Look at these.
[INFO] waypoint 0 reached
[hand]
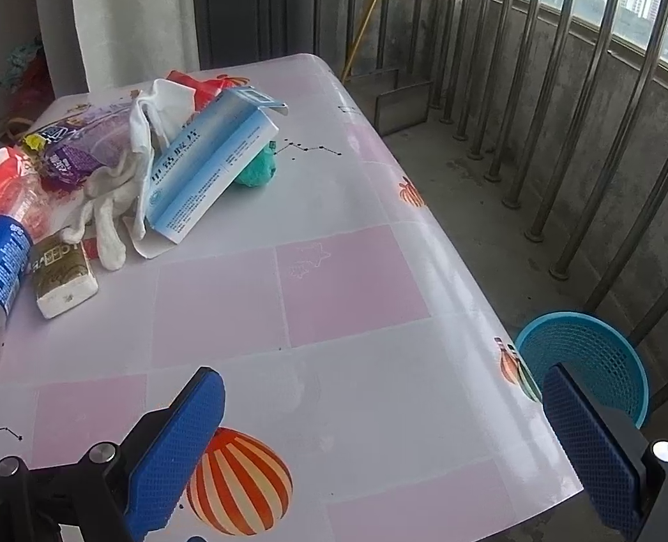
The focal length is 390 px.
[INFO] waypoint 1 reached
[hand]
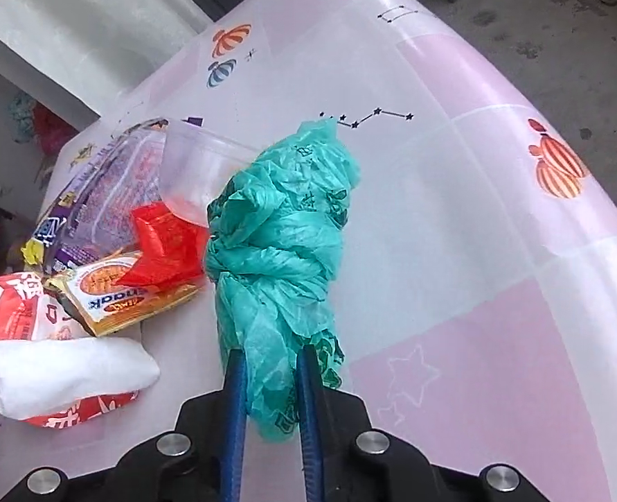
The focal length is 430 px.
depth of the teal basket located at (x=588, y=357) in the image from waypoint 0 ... 0.56 m.
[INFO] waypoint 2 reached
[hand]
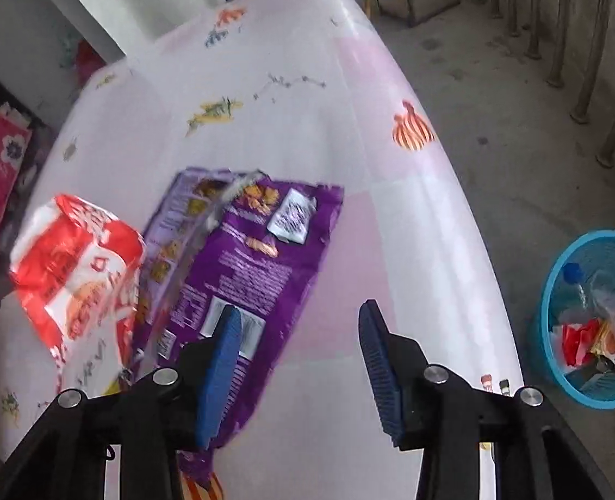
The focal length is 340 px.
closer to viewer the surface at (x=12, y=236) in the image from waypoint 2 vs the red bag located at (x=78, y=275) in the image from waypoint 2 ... The red bag located at (x=78, y=275) in the image from waypoint 2.
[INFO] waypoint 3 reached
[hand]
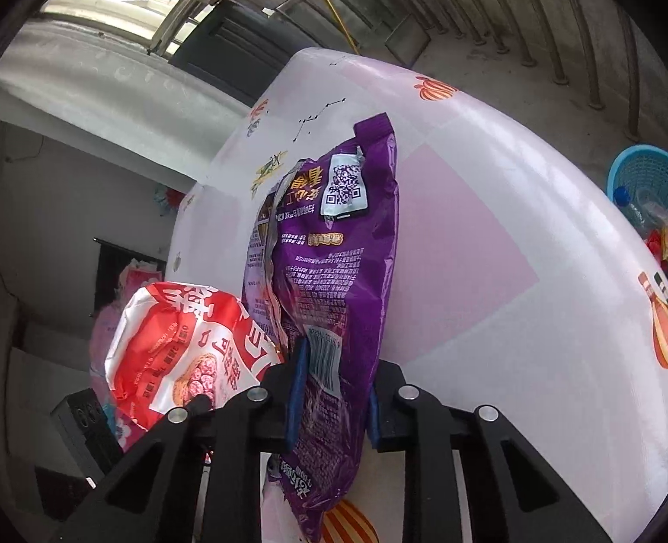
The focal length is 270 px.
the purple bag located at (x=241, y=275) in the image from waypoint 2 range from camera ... 0.20 m.
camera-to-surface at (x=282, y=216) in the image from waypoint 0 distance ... 0.33 m.
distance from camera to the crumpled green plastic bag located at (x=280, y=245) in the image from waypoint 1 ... 0.13 m.
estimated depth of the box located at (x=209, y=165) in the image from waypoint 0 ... 0.29 m.
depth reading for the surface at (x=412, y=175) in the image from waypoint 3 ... 0.13 m.
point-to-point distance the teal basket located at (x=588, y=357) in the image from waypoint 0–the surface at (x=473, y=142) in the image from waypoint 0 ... 0.95 m.
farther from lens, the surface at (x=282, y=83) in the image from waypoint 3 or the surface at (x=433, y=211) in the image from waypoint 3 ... The surface at (x=282, y=83) in the image from waypoint 3.
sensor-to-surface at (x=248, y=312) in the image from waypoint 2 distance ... 0.19 m.
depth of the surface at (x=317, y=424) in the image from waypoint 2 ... 0.15 m.
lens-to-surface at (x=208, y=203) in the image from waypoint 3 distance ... 0.43 m.
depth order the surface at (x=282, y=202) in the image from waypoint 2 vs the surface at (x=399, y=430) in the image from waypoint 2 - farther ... The surface at (x=282, y=202) in the image from waypoint 2.
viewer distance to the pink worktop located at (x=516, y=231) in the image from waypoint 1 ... 0.17 m.
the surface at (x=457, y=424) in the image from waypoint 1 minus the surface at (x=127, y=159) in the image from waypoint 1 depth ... -0.21 m.
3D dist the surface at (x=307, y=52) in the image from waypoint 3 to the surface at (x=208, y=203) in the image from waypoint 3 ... 0.36 m.
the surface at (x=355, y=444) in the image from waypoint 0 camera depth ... 0.20 m.
